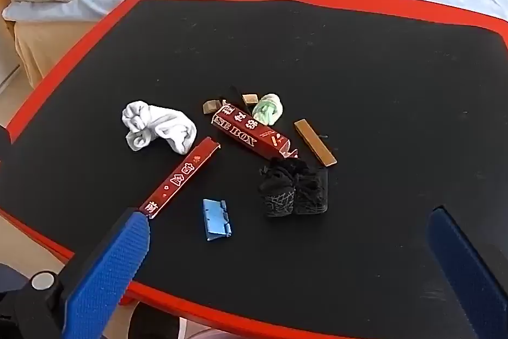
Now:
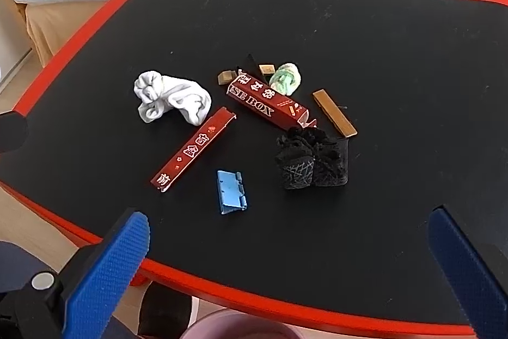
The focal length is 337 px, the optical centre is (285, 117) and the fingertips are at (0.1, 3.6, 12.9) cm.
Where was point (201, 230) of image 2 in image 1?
[187, 255]
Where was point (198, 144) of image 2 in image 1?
[184, 173]
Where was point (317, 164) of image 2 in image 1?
[297, 194]
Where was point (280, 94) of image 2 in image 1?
[263, 124]
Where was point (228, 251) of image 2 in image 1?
[214, 275]
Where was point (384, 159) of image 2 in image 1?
[363, 186]
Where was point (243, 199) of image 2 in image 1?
[228, 227]
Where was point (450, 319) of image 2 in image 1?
[433, 337]
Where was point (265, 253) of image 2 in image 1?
[250, 277]
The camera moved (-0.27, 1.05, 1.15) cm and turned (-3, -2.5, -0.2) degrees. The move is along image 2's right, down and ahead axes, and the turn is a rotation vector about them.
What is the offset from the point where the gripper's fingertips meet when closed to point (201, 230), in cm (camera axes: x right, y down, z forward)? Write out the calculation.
Match in image 1: (187, 255)
Lens distortion: too large to triangulate
Depth by eye ≈ 24.3 cm
Right of the camera ≈ -6.5 cm
Down from the camera ≈ 8.7 cm
From the fingertips = (right, down, depth) - fingertips = (-6.5, 8.7, 24.3) - (0.1, 3.6, 12.9) = (-6.6, 5.1, 11.4) cm
Between the fingers? no
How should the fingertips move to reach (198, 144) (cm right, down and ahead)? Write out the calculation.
Match in image 1: (184, 173)
Lens distortion: too large to triangulate
Depth by eye ≈ 27.9 cm
Right of the camera ≈ -7.4 cm
Down from the camera ≈ 2.3 cm
From the fingertips = (right, down, depth) - fingertips = (-7.4, 2.3, 27.9) - (0.1, 3.6, 12.9) = (-7.5, -1.3, 15.0) cm
Between the fingers? no
